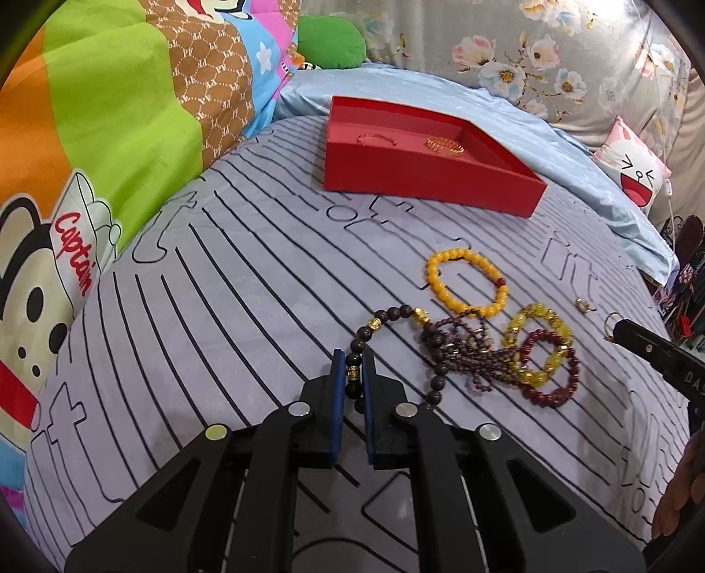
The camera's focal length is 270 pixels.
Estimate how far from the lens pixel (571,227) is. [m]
0.285 meters.
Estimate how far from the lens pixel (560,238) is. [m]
0.254 meters.
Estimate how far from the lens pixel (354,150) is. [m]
0.207 meters.
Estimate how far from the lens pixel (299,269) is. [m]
0.174 meters.
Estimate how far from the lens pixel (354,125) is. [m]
0.379 meters.
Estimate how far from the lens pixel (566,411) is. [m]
0.124 meters.
